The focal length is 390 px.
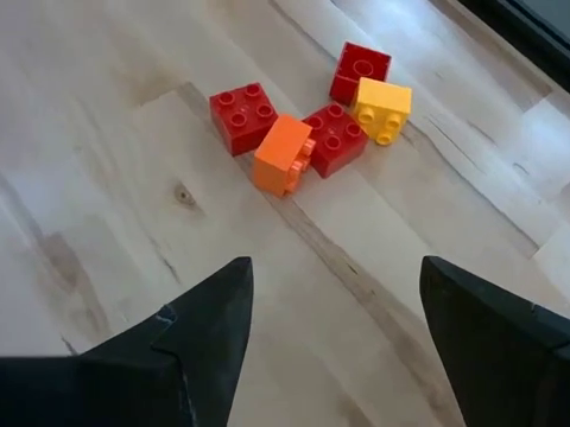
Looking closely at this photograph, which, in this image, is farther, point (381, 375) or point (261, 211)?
point (261, 211)

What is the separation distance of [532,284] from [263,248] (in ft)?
0.513

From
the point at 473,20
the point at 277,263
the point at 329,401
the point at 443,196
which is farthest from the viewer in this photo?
the point at 473,20

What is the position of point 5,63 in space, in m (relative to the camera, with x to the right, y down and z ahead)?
(-0.172, -0.092, 0.246)

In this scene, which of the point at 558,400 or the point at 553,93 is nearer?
the point at 558,400

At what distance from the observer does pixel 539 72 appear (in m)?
0.285

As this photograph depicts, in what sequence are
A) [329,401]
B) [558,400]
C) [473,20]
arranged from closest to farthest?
[558,400], [329,401], [473,20]

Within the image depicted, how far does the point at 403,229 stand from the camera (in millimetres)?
222

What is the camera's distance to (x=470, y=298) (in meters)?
0.078

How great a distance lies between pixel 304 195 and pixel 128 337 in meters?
0.169

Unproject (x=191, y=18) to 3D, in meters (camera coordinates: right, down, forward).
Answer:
(-0.066, -0.138, 0.276)

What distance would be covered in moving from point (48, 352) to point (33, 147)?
0.114m

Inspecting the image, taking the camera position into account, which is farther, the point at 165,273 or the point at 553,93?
the point at 553,93

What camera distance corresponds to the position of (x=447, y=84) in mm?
271

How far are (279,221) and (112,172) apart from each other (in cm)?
9.7

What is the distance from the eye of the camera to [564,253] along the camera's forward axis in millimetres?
224

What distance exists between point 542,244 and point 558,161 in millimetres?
68

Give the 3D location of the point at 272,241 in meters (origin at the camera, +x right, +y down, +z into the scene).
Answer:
(-0.007, 0.015, 0.213)

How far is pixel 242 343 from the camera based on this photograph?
92 mm

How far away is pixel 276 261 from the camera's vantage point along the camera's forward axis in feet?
0.683

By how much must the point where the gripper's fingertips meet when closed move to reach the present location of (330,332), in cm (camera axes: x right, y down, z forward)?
(0.6, 4.3, 8.7)

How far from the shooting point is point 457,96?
268mm

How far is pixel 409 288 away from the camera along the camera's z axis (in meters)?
0.207

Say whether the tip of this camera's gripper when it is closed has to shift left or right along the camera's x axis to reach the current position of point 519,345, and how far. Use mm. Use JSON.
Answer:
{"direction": "right", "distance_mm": 23}

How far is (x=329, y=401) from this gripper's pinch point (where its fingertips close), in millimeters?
103

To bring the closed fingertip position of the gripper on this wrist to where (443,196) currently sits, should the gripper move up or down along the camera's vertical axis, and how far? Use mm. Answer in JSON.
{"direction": "up", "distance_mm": 28}

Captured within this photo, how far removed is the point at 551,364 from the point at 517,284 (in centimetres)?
18.3
